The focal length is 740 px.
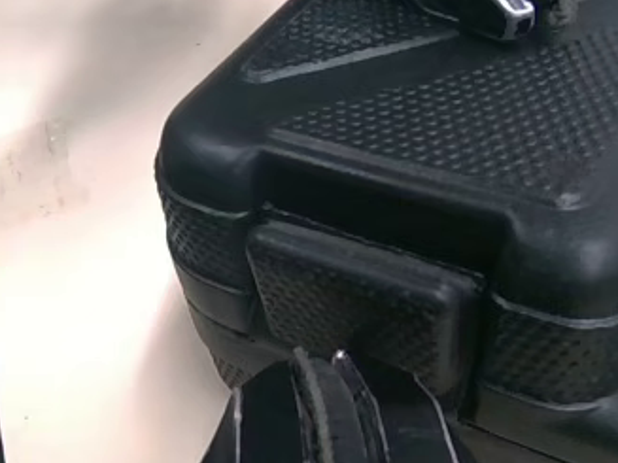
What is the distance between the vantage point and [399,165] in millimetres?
88

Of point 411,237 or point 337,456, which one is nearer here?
point 337,456

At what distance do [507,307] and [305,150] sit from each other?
3.1 cm

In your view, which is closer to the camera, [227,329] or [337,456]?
[337,456]

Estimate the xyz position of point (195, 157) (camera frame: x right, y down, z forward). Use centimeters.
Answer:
(-1.5, -0.9, 9.8)

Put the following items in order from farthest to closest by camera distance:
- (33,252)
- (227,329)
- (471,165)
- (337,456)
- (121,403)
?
(33,252) → (121,403) → (227,329) → (471,165) → (337,456)

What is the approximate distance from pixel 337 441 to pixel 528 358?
2.8 cm

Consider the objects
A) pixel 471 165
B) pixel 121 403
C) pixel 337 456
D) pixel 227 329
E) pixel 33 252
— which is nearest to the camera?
pixel 337 456

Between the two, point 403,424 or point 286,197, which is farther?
point 286,197

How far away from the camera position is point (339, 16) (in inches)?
4.45

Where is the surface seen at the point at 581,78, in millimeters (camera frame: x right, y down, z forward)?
(33, -19, 94)

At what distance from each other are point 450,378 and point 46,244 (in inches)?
4.91

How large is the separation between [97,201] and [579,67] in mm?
132

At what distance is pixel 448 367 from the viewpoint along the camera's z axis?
9.0cm

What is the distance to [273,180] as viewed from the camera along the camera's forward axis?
0.095 meters

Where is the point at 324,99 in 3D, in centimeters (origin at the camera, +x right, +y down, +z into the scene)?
(0.2, -1.7, 9.9)

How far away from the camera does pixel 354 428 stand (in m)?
0.069

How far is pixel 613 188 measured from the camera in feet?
0.265

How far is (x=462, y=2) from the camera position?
0.103 meters

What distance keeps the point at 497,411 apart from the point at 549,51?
46mm

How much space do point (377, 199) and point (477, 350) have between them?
0.071 ft

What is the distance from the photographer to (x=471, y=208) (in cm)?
8.2

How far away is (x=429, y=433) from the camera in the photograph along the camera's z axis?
69 mm
